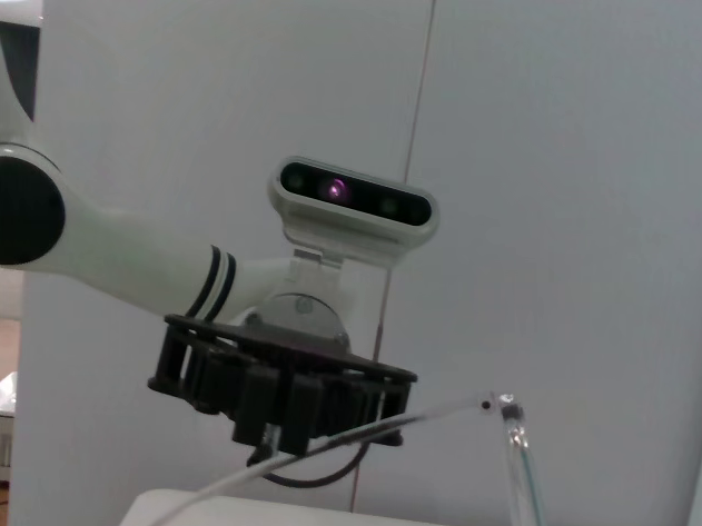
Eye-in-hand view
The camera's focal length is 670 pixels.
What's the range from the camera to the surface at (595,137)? 73.5 centimeters
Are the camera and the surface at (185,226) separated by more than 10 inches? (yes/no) yes
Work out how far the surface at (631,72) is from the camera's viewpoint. 72.7 centimeters
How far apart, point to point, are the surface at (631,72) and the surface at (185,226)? 50.6 centimeters
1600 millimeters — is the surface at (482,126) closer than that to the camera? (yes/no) yes
